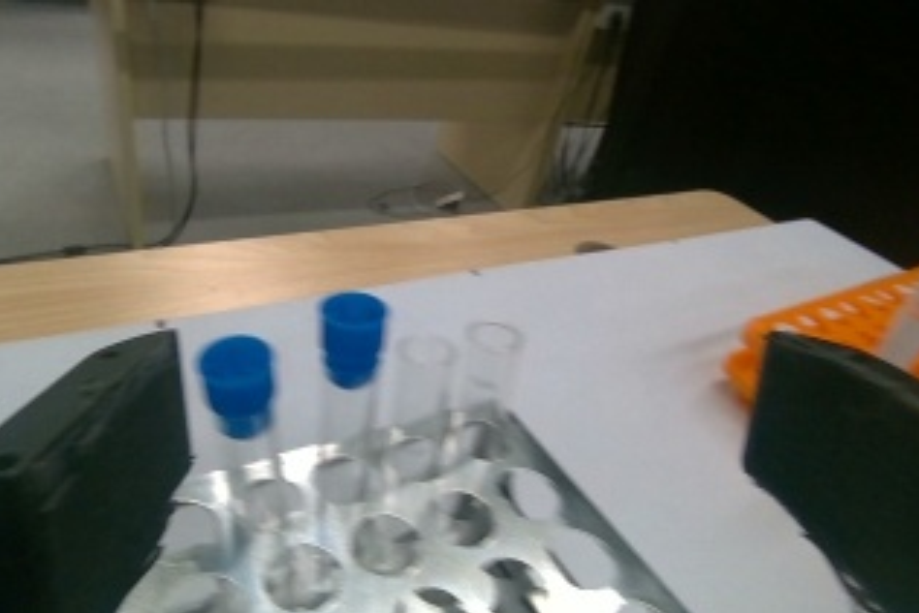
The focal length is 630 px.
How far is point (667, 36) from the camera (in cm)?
130.8
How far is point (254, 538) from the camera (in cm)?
15.7
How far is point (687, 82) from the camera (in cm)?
134.5
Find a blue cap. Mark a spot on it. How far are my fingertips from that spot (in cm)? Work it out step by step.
Where the fingertips would meet: at (454, 390), depth ≈ 11.4 cm
Blue cap: at (353, 312), depth ≈ 14.6 cm
Forward = object depth − fingertip depth = 14.6 − 11.4 = 3.2 cm
Right of the fingertips ≈ -2.1 cm
Down from the fingertips ≈ -1.6 cm
Total distance = √(forward² + right² + down²) = √(3.2² + (-2.1)² + (-1.6)²) = 4.1 cm
